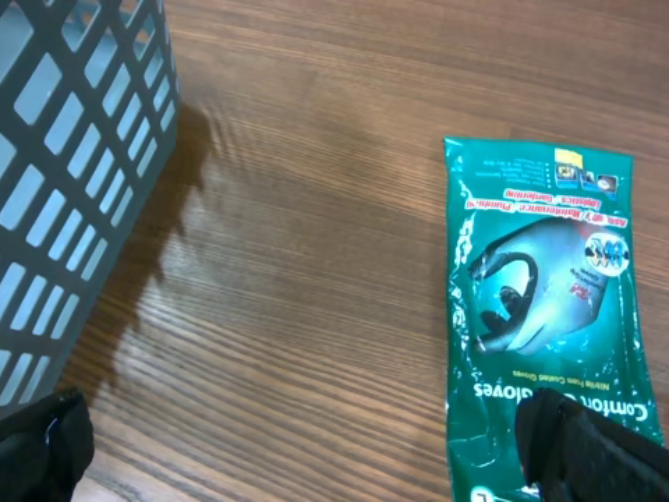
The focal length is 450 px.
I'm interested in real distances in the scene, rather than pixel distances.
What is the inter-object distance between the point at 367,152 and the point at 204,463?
24.9 cm

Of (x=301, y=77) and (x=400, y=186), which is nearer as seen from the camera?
(x=400, y=186)

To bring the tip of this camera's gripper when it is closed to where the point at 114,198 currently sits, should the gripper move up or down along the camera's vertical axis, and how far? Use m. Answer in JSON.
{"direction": "up", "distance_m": 0.065}

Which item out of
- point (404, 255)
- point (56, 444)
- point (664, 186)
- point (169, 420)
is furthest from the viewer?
point (664, 186)

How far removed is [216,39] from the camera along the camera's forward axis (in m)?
0.386

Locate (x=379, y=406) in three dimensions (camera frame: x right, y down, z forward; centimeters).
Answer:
(2.9, 10.1, 29.5)

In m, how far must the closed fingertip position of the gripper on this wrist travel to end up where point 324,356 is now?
0.211

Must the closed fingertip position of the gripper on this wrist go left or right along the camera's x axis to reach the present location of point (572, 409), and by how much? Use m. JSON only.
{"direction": "right", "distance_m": 0.050}

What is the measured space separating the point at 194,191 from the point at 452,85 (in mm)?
230

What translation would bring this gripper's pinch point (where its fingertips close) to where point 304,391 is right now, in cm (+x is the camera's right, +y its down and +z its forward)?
(-1.4, 5.7, 20.0)

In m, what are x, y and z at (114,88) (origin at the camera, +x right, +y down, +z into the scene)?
(-0.110, -0.081, 0.219)

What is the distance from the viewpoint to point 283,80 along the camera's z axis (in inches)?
14.81

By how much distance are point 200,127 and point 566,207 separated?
0.281m

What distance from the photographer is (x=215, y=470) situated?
0.275 meters

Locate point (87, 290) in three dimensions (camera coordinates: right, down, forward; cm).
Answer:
(-15.3, 2.4, 27.0)

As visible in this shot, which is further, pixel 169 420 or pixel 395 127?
pixel 395 127

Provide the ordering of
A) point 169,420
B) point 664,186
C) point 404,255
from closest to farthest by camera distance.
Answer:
point 169,420 → point 404,255 → point 664,186

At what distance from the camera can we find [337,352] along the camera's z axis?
11.97 inches

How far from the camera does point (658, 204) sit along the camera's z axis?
35.7cm

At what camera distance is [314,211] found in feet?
1.107

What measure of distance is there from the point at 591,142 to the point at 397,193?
0.544 ft

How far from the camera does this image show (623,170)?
346 millimetres

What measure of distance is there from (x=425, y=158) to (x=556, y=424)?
11.48 inches

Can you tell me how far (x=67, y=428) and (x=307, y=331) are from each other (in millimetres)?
227

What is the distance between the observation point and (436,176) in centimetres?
35.4

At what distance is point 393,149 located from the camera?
0.360 metres

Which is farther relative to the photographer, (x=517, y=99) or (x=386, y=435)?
(x=517, y=99)
